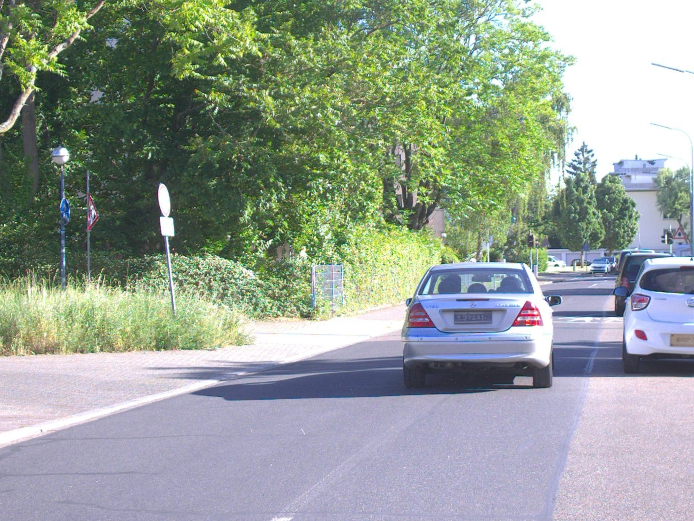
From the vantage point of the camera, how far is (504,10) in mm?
59765

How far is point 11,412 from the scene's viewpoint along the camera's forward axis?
1701cm

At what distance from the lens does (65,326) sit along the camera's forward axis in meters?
26.2

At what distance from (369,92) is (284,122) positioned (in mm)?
3322

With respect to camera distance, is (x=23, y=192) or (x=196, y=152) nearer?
(x=196, y=152)

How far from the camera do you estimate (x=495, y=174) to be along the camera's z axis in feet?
198

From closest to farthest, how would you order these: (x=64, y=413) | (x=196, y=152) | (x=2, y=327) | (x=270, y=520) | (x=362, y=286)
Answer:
(x=270, y=520) < (x=64, y=413) < (x=2, y=327) < (x=196, y=152) < (x=362, y=286)

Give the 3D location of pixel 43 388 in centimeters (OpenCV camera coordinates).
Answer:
(-401, 167, 2029)

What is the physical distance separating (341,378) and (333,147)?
1725cm

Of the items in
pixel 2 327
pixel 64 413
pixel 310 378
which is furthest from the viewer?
pixel 2 327

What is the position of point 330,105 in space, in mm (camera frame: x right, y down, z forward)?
(-345, -3326, 33170)

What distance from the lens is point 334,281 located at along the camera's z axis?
38.5 m

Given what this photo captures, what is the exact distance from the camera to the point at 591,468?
1103cm

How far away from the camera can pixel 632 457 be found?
38.3 ft

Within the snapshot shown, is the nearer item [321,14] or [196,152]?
[196,152]

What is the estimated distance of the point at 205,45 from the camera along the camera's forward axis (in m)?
30.5

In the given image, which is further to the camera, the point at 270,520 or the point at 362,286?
the point at 362,286

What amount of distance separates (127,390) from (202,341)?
6.66m

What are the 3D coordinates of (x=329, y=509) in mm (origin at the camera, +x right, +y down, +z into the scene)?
(-107, 1505, 9337)

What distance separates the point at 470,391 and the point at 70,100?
1089 inches

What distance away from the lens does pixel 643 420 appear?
47.1 ft

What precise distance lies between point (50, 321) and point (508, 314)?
1241cm

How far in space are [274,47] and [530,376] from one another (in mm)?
20625
